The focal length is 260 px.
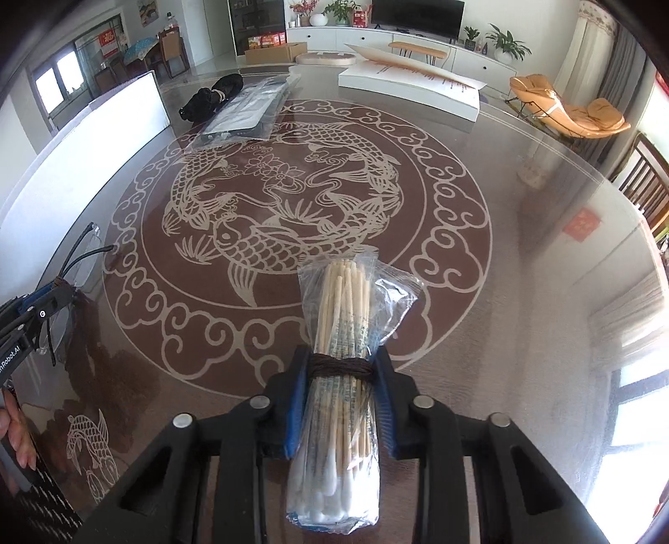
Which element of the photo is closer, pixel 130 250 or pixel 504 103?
pixel 130 250

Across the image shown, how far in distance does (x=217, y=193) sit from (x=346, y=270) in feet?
0.500

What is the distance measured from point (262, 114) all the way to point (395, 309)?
262mm

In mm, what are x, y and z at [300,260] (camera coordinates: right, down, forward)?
(-25, -18, 170)

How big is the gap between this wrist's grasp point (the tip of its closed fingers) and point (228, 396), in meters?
0.070

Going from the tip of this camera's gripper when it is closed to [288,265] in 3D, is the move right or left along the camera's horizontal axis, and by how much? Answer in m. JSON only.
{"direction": "left", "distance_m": 0.034}

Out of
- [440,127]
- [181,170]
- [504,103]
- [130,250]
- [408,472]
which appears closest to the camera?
[408,472]

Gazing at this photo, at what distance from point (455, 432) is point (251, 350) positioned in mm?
118

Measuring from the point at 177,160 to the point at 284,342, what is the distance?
0.257 metres

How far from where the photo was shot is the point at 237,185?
0.677 ft

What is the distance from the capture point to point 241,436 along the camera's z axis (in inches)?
2.45

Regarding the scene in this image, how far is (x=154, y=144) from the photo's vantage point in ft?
0.855

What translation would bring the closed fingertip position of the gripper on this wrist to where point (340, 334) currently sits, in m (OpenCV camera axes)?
(0.000, -0.014, -0.011)

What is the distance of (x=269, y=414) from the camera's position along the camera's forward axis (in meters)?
0.075

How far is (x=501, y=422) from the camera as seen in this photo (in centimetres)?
6.3

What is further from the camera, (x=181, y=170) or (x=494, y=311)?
(x=181, y=170)

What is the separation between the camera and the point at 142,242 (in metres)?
0.181

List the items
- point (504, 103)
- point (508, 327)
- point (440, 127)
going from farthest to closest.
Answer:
1. point (504, 103)
2. point (440, 127)
3. point (508, 327)

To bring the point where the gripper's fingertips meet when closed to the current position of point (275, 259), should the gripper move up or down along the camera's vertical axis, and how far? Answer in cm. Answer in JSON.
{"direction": "up", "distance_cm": 5.5}

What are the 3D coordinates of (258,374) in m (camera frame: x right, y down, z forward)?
(-0.046, 0.050, 0.136)

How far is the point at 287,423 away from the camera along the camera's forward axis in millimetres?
73

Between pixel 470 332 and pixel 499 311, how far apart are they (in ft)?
0.101

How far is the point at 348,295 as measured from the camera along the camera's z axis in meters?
0.128

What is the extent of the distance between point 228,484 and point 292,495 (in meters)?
0.057

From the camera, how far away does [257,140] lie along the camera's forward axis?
0.240 meters

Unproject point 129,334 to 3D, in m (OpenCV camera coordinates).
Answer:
(-0.156, 0.036, 0.143)

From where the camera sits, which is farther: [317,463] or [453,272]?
[453,272]
